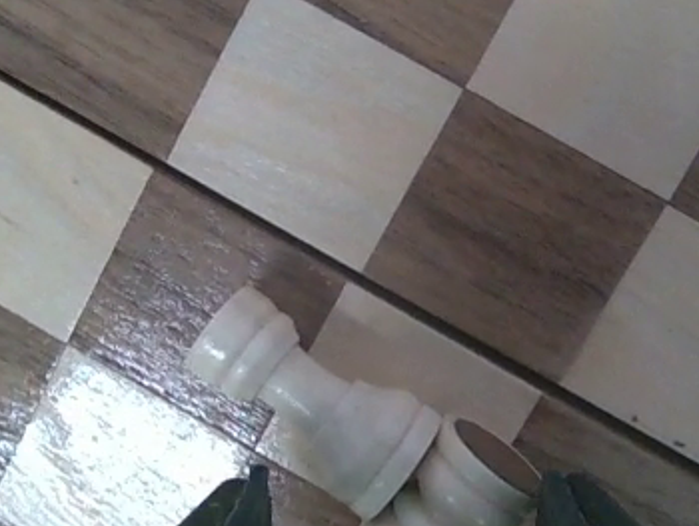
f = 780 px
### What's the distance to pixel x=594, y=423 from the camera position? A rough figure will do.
11 cm

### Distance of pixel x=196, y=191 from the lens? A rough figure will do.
11 cm

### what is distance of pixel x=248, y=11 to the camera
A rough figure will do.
10 cm

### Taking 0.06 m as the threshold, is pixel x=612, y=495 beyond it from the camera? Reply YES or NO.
YES

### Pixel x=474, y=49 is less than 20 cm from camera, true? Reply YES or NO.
YES

